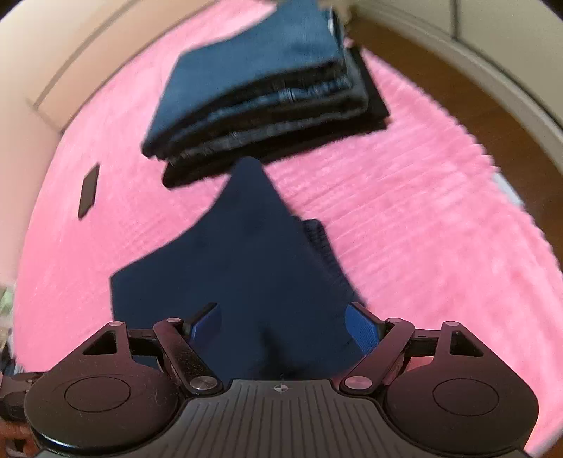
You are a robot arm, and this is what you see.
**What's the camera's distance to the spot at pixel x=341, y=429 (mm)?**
Approximately 42 mm

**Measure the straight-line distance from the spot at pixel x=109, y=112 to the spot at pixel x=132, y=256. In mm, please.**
Approximately 745 mm

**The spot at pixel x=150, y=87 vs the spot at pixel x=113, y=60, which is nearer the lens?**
The spot at pixel x=150, y=87

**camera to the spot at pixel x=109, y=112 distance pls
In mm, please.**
Approximately 738 mm

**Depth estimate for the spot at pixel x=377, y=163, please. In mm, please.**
Approximately 273 mm

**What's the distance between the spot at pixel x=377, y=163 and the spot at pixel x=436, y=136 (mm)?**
Approximately 92 mm

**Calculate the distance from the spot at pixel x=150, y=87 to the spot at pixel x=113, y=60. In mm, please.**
Approximately 929 mm

